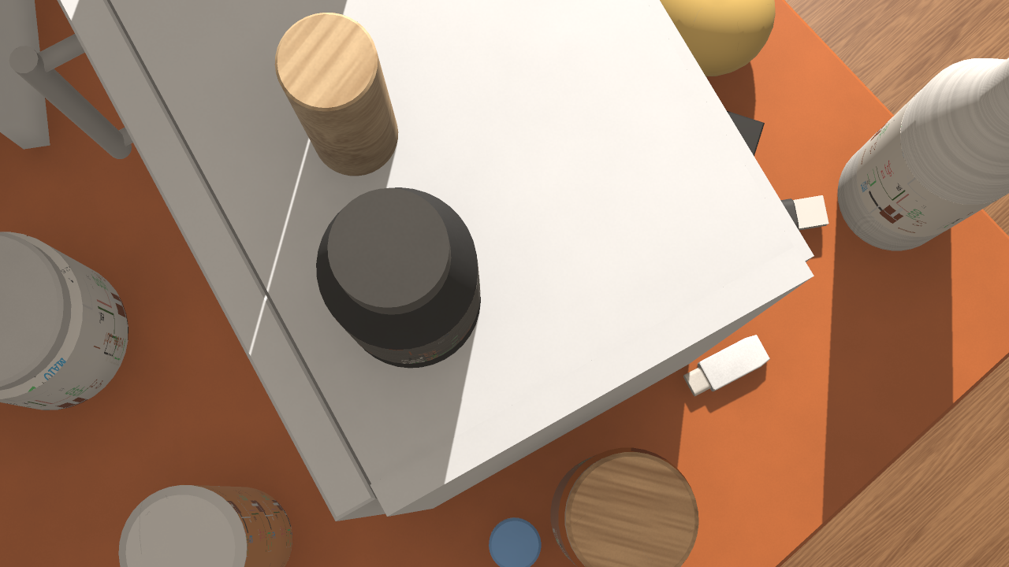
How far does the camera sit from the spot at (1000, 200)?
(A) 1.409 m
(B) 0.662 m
A
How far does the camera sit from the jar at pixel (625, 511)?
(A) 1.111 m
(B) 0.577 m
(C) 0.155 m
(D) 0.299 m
B
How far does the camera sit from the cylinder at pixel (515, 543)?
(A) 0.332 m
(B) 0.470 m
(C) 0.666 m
C
